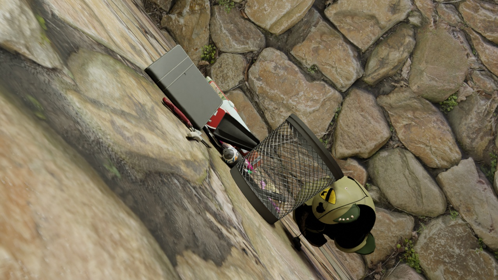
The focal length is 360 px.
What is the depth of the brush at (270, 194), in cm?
136.4
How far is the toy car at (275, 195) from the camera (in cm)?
122.8
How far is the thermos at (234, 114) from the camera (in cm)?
132.0
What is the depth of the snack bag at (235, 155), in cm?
126.5
